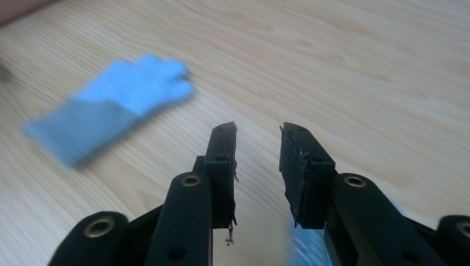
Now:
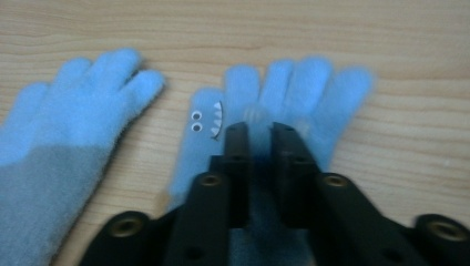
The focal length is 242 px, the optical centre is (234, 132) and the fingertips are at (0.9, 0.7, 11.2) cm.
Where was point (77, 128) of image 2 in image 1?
[131, 97]
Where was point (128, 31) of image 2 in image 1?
[190, 49]
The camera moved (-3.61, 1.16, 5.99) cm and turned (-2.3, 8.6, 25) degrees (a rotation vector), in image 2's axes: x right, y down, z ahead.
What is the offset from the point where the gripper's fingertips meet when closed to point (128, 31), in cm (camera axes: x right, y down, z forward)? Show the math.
Same point in image 1: (190, 49)
Lens distortion: small
With the camera's turn undone = (190, 49) rotated by (2.3, -8.6, -25) degrees = (116, 70)
Disparity in y = 70 − 31 = 39 px
Pixels from centre = 70 − 132 = -62 px
Depth = (focal length × move down − pixels from centre × move ahead) ÷ disparity = (242 × 1.16 − (-62) × 5.99) ÷ 39 = (280.72 − (-371.38)) ÷ 39 = 652.1 ÷ 39 = 16.7 cm
Right of the camera ≈ -7.4 cm
Down from the camera ≈ -7.1 cm
Offset = (right, down, depth) − fingertips = (-7.4, -7.1, 16.7) − (0.9, 0.7, 11.2) = (-8.3, -7.8, 5.5) cm
Between the fingers? no
